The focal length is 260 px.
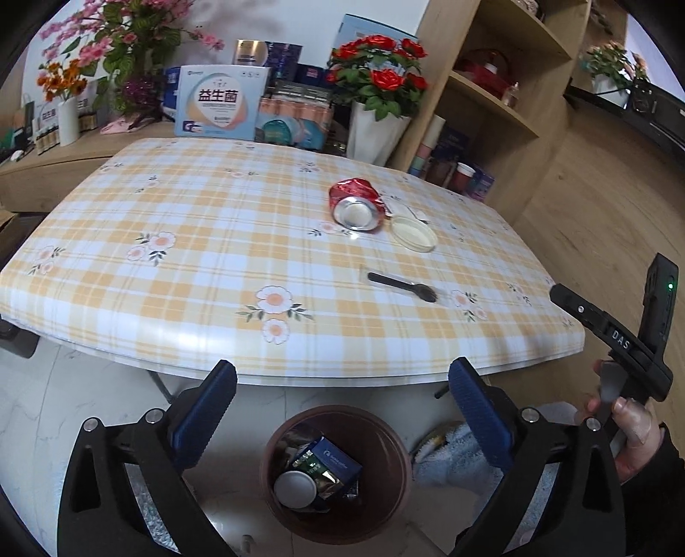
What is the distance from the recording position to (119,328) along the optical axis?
7.62 inches

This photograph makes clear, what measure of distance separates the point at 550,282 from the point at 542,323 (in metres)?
0.263

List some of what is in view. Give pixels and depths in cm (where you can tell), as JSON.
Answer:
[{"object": "clear wrapper", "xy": [401, 286]}, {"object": "light cloth", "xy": [449, 450], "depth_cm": 45.0}, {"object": "checked tablecloth", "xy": [205, 257], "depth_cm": 28.3}, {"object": "crushed red can", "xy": [356, 205], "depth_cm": 37.2}, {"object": "cream round lid", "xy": [413, 232], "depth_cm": 46.8}, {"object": "brown bin", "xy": [335, 474], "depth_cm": 47.3}]

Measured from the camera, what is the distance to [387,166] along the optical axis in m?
0.786

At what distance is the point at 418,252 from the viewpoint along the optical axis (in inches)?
16.72

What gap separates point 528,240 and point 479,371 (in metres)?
0.771

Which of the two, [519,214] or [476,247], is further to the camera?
[519,214]

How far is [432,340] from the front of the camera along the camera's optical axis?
298 mm

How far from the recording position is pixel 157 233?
0.286 meters

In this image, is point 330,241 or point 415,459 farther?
point 415,459

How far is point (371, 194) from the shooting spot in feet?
1.421

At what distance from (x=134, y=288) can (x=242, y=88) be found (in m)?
0.648

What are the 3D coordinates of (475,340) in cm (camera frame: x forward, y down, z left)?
(32.0, 7.6, -18.3)

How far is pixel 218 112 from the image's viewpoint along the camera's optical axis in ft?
1.937

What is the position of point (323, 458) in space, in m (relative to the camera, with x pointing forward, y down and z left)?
(0.499, 0.390, 0.038)

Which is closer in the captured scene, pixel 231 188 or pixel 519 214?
pixel 231 188

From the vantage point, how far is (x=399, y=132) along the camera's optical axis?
65.5 centimetres

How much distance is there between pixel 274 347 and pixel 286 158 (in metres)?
0.481
